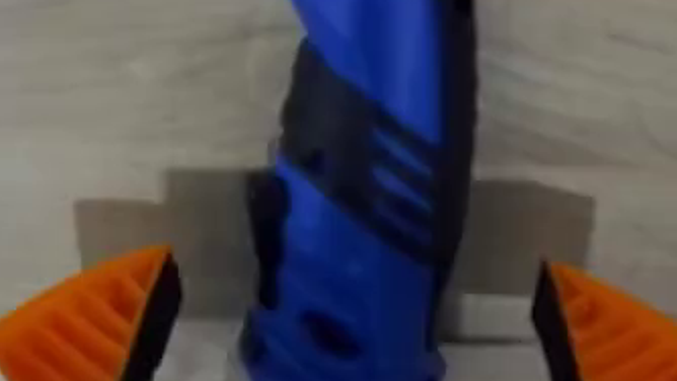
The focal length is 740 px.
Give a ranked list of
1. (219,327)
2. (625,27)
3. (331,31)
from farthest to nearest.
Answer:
(219,327) → (625,27) → (331,31)

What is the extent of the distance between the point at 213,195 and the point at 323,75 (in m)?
0.06

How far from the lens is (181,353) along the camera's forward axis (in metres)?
0.23

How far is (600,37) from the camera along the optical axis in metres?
0.20

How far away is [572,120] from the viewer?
212 mm

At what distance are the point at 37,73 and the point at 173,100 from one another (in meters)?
0.04

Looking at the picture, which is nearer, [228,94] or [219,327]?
[228,94]

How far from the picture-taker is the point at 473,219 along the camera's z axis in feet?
0.73

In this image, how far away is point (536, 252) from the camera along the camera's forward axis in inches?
8.86

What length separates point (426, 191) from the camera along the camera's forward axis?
0.18m

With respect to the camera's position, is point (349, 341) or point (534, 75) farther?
point (534, 75)

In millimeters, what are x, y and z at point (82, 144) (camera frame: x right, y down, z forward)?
(-73, -13, 212)

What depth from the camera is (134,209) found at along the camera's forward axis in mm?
218

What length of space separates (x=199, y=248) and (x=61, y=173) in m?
0.04

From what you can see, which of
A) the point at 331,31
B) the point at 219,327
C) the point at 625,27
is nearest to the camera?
the point at 331,31

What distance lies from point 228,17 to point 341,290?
7.9cm

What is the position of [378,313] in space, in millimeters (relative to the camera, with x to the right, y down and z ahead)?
(10, 31, 184)

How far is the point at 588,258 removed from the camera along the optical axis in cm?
22.6

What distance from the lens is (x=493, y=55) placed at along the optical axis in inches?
8.11

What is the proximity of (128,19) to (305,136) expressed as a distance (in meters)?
0.06

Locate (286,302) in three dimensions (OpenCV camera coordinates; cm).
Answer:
(-1.3, 2.9, 18.8)

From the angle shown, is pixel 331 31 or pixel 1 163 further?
pixel 1 163

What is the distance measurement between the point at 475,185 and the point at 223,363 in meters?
0.10
